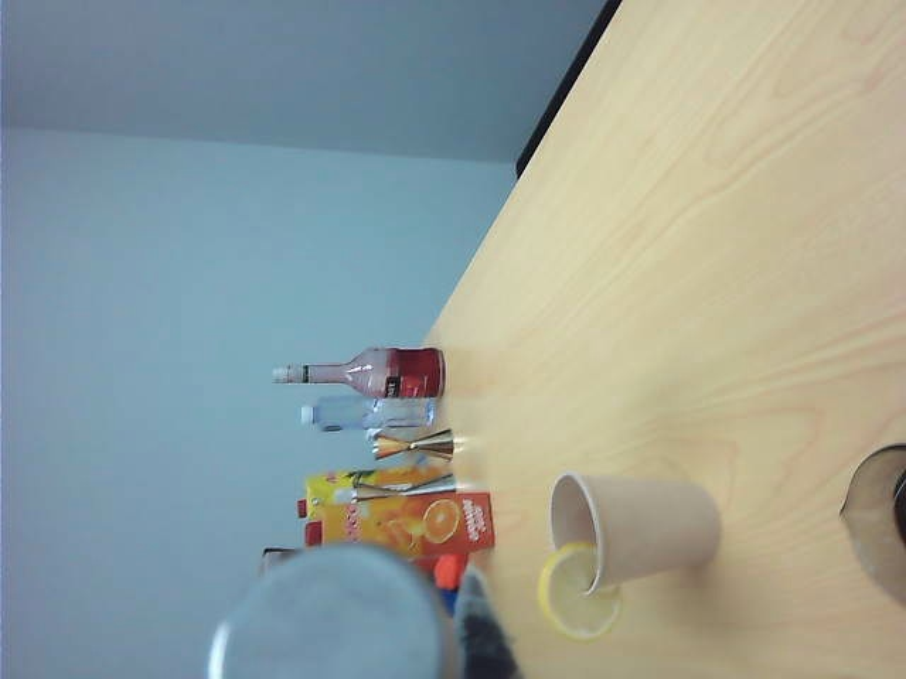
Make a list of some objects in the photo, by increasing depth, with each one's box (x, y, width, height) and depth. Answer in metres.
white paper cup: [549, 472, 172, 121]; 0.400 m
lemon slice: [538, 543, 83, 98]; 0.412 m
orange juice carton: [320, 492, 174, 67]; 0.837 m
metal jigger: [354, 474, 103, 27]; 1.064 m
metal jigger: [372, 429, 82, 31]; 1.072 m
orange juice carton: [304, 465, 152, 56]; 1.077 m
clear plastic bottle: [273, 348, 172, 51]; 1.088 m
clear plastic bottle: [300, 396, 135, 35]; 1.167 m

